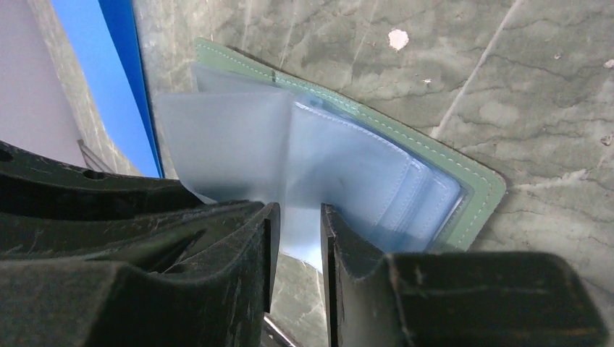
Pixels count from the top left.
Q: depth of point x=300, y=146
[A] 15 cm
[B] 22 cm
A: A
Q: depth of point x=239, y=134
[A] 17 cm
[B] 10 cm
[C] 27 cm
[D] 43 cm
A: A
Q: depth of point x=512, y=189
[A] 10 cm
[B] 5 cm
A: A
